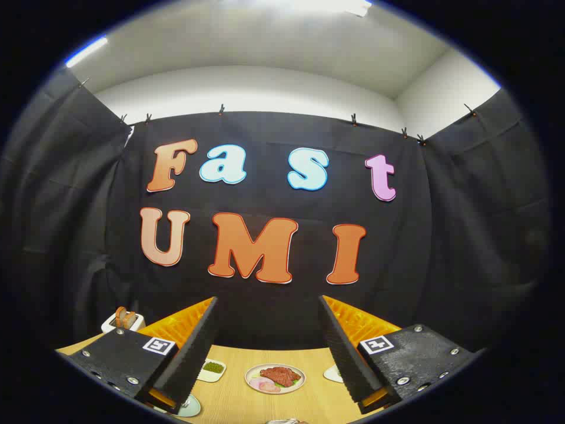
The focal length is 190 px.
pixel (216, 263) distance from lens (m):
0.780
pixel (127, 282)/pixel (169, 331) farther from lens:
pixel (127, 282)
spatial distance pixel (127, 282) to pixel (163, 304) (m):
0.278
